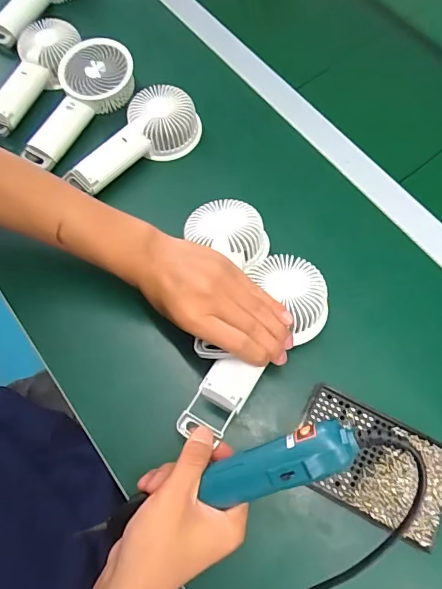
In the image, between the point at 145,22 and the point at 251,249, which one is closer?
the point at 251,249

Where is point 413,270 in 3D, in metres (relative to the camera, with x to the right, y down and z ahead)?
(0.209, -0.026, 0.460)

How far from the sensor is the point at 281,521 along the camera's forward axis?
0.383 m

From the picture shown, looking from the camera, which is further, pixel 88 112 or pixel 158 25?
pixel 158 25

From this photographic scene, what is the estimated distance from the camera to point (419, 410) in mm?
445

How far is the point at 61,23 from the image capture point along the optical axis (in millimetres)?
527

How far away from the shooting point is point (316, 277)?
40.2 cm

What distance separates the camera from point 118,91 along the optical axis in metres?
0.497

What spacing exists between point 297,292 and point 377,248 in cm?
13.5

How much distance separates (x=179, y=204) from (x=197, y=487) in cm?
36.0

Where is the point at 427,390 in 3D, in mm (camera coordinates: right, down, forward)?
(219, 101, 448)

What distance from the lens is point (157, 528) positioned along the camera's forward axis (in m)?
0.296

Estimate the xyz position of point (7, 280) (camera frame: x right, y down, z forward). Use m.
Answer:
(-0.246, -0.016, 0.490)

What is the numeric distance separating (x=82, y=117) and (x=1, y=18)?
0.574 feet

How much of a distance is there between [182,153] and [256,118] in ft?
0.347

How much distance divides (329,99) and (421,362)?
0.381m

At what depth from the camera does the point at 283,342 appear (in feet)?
1.217

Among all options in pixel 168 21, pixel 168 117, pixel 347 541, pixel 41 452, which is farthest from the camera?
pixel 168 21

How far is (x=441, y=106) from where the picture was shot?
1.880 feet

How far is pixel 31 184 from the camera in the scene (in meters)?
0.346

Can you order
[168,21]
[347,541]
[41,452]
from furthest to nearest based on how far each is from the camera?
[168,21]
[41,452]
[347,541]

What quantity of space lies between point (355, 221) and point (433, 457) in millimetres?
253

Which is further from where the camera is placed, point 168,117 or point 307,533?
point 168,117
